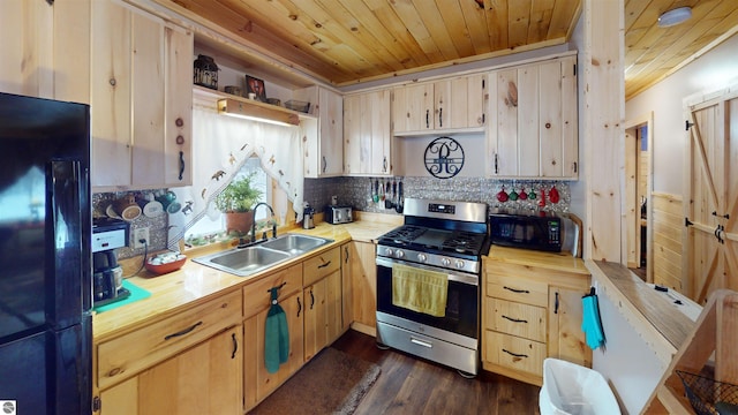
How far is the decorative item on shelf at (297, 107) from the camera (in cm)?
253.5
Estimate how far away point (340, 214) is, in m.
3.053
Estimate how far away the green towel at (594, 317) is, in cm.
155.6
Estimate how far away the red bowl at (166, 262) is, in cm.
165.7
